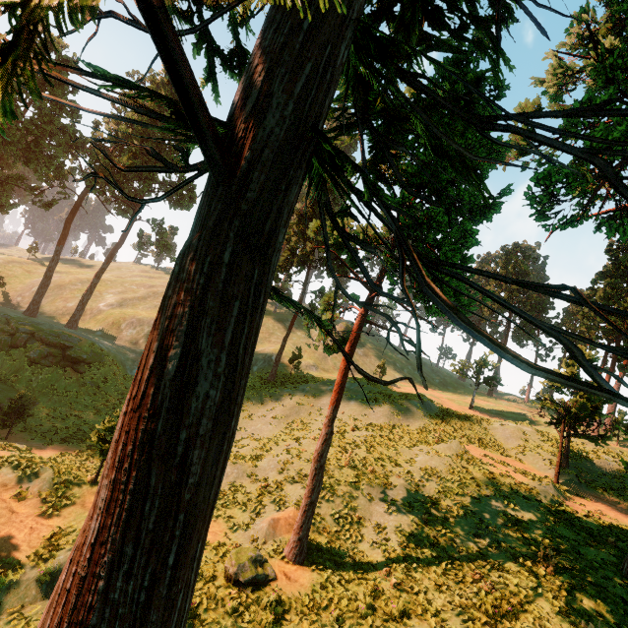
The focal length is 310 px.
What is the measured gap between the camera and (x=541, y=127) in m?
3.61

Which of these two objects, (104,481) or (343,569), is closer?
(104,481)

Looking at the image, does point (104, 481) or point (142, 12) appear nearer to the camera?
point (142, 12)

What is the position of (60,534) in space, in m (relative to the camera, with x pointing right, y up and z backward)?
(-8.77, -7.65, -10.90)

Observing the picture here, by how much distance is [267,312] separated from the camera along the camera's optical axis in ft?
199

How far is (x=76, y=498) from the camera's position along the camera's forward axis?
1276cm

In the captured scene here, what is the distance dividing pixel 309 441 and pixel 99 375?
23055mm

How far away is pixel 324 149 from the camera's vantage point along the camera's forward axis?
454cm

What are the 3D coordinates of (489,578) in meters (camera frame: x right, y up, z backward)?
(6.47, -9.73, -11.59)

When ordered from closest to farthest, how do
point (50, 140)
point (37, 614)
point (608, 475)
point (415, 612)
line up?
point (37, 614)
point (415, 612)
point (608, 475)
point (50, 140)

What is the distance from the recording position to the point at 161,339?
3606 millimetres

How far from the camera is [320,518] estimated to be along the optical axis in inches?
590

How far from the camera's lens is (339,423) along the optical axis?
25.9 meters

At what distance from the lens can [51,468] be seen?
43.8ft

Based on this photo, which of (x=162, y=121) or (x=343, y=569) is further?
(x=343, y=569)

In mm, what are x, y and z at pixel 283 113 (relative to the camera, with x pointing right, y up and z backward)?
(-391, 2620, -4122)

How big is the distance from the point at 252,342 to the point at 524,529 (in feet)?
57.3

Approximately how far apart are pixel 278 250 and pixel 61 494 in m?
15.1

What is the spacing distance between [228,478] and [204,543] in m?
16.2

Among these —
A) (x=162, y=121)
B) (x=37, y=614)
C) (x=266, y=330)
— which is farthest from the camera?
(x=266, y=330)

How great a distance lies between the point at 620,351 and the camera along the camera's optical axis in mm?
3245

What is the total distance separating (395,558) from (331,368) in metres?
34.3

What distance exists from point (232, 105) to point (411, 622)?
1442cm
